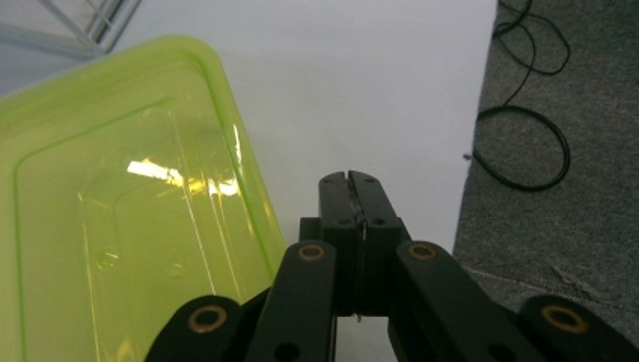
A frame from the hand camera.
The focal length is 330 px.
When the surface at x=336, y=225 and the lid at x=128, y=211 are compared by distance to the camera, the closer is the surface at x=336, y=225.
The distance from the camera to the surface at x=17, y=294 is 6.1 inches.
Taking depth into account, the lid at x=128, y=211 and the surface at x=336, y=225 are 5.1 inches apart.
